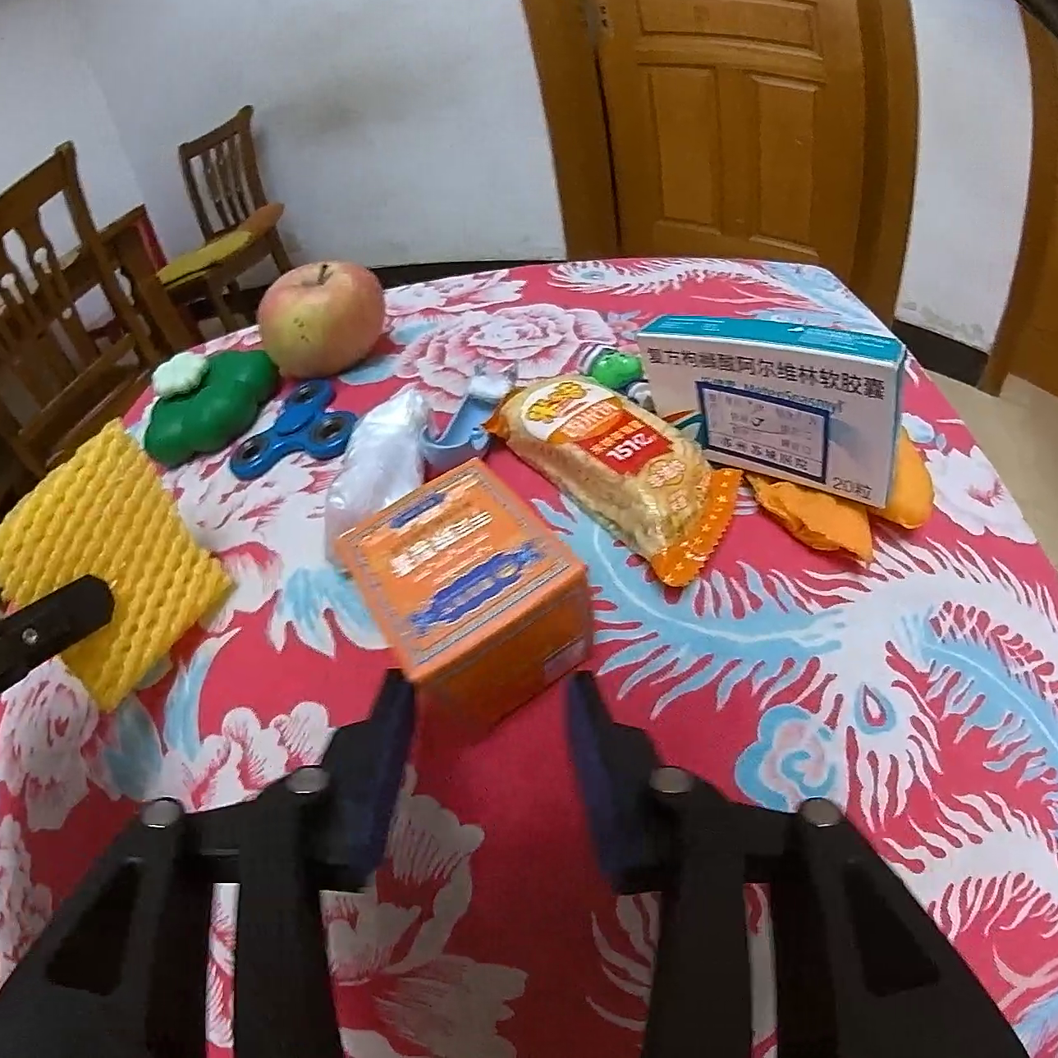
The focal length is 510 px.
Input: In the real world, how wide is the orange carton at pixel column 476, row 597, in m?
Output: Looks like 0.042 metres.
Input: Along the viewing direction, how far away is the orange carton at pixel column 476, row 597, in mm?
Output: Looks like 106 millimetres.
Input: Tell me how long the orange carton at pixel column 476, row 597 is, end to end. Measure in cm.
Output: Best guess, 6.1 centimetres.
